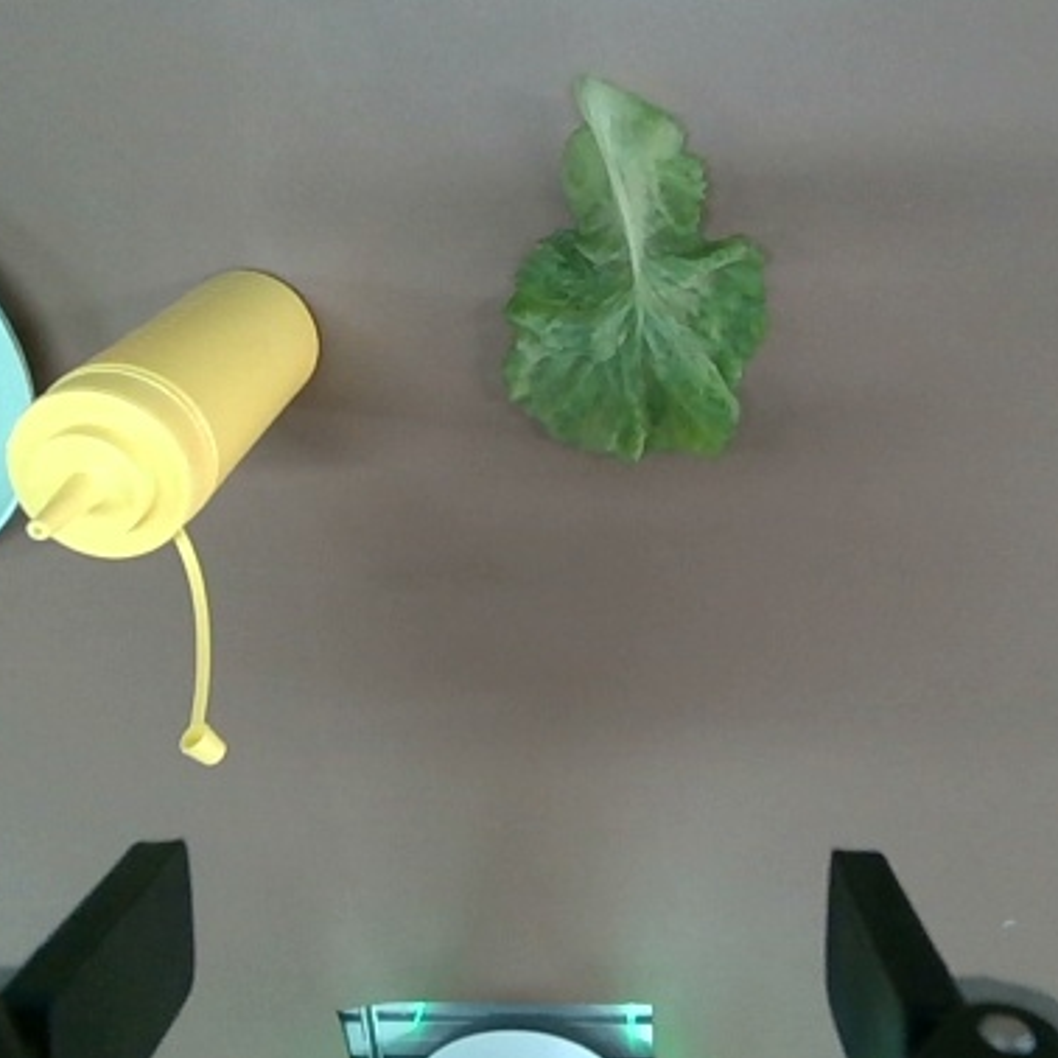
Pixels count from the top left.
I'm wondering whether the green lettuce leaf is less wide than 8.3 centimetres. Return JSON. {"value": false}
